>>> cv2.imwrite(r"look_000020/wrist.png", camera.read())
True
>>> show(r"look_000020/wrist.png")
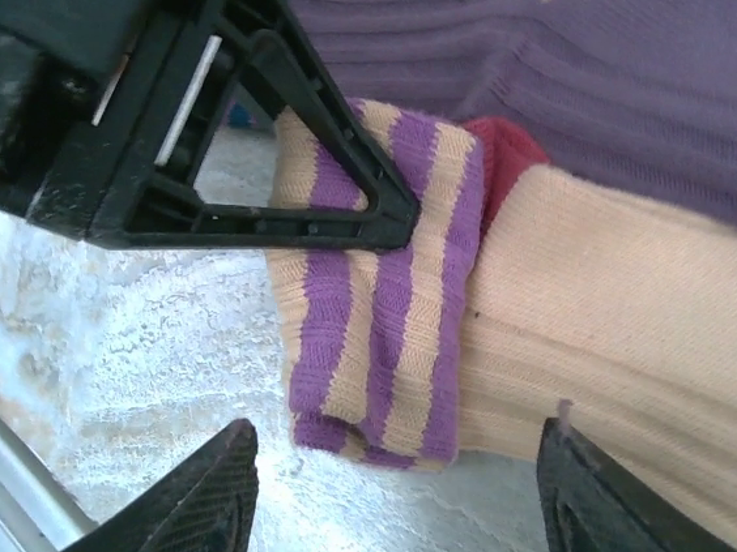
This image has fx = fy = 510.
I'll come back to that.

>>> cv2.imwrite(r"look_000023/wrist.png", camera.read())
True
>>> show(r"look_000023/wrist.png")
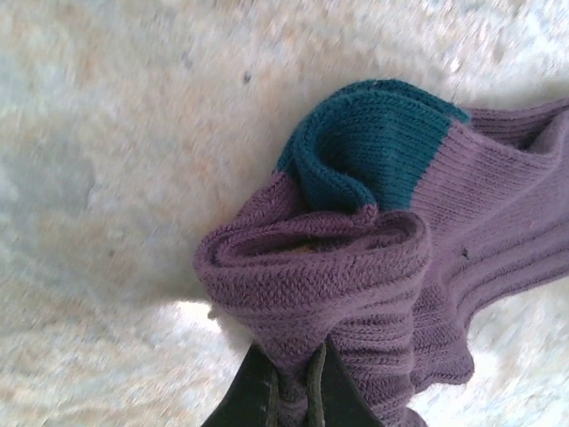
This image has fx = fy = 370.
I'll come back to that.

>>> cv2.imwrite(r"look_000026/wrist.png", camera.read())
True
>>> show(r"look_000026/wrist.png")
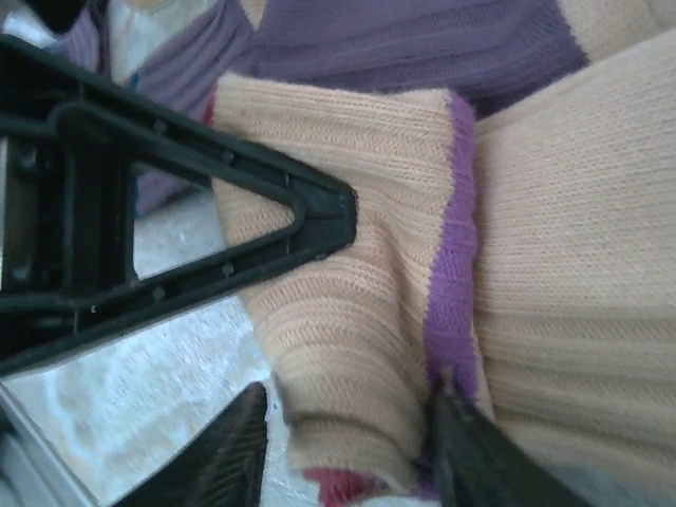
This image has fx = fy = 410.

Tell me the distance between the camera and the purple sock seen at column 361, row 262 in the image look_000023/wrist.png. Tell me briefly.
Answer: Looks like 7.2 centimetres.
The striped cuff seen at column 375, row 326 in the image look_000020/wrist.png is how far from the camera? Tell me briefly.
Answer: Estimated at 13.2 centimetres.
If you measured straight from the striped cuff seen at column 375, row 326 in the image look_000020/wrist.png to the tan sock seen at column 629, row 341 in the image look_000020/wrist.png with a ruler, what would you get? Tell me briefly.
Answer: Straight line: 6.5 centimetres.
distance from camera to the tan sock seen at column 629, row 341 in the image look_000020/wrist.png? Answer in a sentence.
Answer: The camera is 12.9 centimetres from the tan sock seen at column 629, row 341 in the image look_000020/wrist.png.
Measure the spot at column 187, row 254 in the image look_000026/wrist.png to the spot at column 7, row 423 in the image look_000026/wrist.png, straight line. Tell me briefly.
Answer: About 24.4 centimetres, straight-line.
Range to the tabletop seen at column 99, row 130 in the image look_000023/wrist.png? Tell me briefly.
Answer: Roughly 7.2 centimetres.
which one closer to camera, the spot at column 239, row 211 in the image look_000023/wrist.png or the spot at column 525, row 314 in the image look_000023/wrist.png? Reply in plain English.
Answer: Looks like the spot at column 239, row 211 in the image look_000023/wrist.png.
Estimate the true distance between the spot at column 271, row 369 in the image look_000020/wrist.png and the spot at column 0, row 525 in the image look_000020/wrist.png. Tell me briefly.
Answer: About 11.9 centimetres, straight-line.
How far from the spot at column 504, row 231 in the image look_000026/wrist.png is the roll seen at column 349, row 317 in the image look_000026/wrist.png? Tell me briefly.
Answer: Around 3.9 centimetres.
